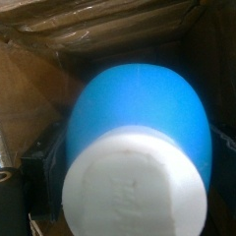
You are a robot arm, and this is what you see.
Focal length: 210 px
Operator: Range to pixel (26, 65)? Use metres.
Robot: 0.103
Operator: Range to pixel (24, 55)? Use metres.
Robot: 0.103
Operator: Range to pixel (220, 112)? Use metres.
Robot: 0.110
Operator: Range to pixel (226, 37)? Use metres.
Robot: 0.097
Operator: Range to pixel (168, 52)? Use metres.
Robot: 0.211
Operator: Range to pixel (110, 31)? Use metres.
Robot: 0.134
